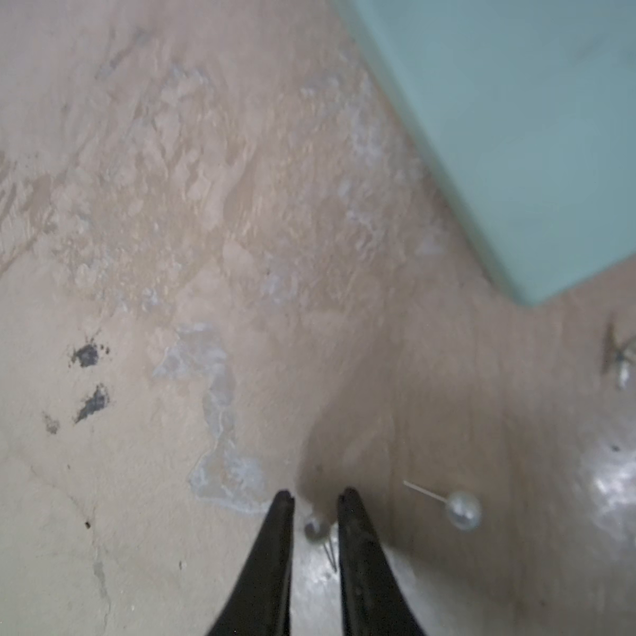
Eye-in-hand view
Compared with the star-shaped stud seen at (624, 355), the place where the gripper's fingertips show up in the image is lower.
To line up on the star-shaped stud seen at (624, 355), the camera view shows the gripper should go up.
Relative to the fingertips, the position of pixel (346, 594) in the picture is lower.
